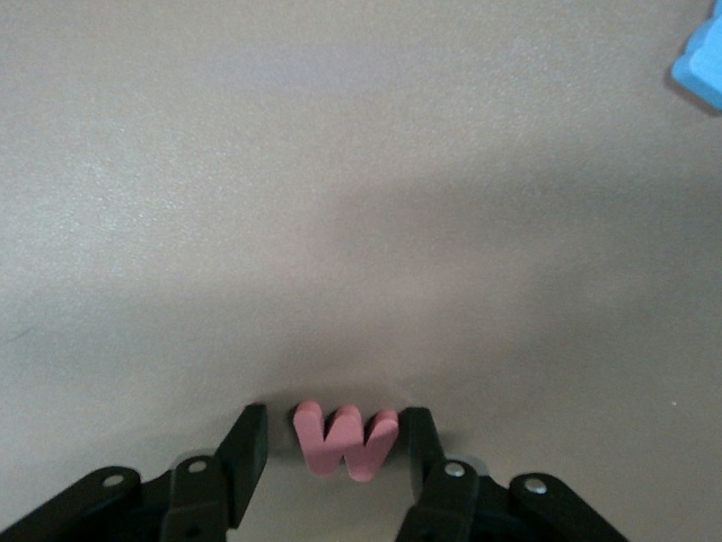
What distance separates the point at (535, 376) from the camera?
150mm
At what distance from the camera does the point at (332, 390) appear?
152mm
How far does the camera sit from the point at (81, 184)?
141mm
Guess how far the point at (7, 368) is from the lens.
152mm
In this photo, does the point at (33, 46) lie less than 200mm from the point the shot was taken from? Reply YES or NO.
YES
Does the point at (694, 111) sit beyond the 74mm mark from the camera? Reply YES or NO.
YES
